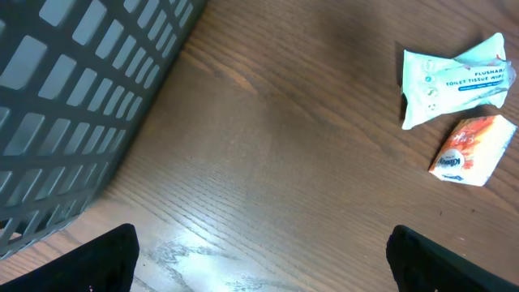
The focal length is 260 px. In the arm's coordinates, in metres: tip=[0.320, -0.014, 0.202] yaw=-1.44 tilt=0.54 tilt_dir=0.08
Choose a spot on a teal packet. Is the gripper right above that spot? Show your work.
Teal packet: at (454, 77)
Going straight down, the gripper lands at: (254, 191)
Offset right in the image ≈ 0.209 m
Offset up in the image ≈ 0.125 m
Image right, in the arm's axes = (cos(yaw), sin(yaw)) = (cos(-1.44), sin(-1.44)) = (0.130, -0.991)
Image up, in the arm's axes = (-sin(yaw), cos(yaw)) = (0.991, 0.130)
Move = offset right × image right + offset up × image up = 0.209 × (0.130, -0.991) + 0.125 × (0.991, 0.130) = (0.151, -0.191) m
Target = tip + move = (0.320, -0.014) + (0.151, -0.191) = (0.471, -0.205) m
Distance to move = √(0.151² + (-0.191)²) = 0.243 m
Lined up (within 0.02 m)? 0.243 ≥ 0.02, so no
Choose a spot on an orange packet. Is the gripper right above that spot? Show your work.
Orange packet: at (472, 150)
Going straight down, the gripper lands at: (254, 191)
Offset right in the image ≈ 0.223 m
Offset up in the image ≈ 0.047 m
Image right, in the arm's axes = (cos(yaw), sin(yaw)) = (cos(-1.44), sin(-1.44)) = (0.130, -0.991)
Image up, in the arm's axes = (-sin(yaw), cos(yaw)) = (0.991, 0.130)
Move = offset right × image right + offset up × image up = 0.223 × (0.130, -0.991) + 0.047 × (0.991, 0.130) = (0.076, -0.215) m
Target = tip + move = (0.320, -0.014) + (0.076, -0.215) = (0.396, -0.229) m
Distance to move = √(0.076² + (-0.215)²) = 0.228 m
Lined up (within 0.02 m)? 0.228 ≥ 0.02, so no
